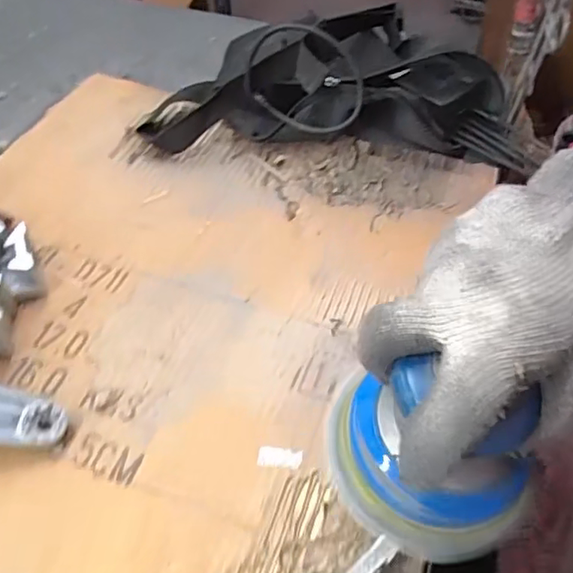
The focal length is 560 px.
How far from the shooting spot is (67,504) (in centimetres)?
33.4

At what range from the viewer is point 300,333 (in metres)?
0.396

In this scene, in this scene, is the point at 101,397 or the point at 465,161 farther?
the point at 465,161

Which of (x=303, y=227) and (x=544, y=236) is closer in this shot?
(x=544, y=236)

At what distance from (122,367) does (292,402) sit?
0.113m

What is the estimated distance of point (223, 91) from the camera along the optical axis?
50.4 cm

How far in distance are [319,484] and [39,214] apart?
0.301 m

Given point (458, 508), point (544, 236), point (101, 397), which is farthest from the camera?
point (101, 397)

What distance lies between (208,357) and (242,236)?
4.48 inches

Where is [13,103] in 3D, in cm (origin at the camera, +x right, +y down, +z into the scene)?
(-26.6, -18.1, 56.8)

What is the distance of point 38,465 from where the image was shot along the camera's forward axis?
347 millimetres

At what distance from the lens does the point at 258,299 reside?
1.371 feet

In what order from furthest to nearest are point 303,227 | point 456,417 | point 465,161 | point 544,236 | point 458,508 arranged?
point 465,161 → point 303,227 → point 458,508 → point 544,236 → point 456,417

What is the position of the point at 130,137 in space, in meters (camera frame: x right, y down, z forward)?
(-0.139, -0.135, 0.515)

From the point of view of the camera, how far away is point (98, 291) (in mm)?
421

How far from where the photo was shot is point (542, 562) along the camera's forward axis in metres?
0.398

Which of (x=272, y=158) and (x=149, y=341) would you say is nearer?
(x=149, y=341)

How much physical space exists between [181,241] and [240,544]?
229mm

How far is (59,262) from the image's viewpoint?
436mm

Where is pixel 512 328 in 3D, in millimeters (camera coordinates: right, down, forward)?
(98, 18, 237)

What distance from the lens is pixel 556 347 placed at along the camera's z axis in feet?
0.778

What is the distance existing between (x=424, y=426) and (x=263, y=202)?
11.35 inches

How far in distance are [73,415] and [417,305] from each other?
227 millimetres
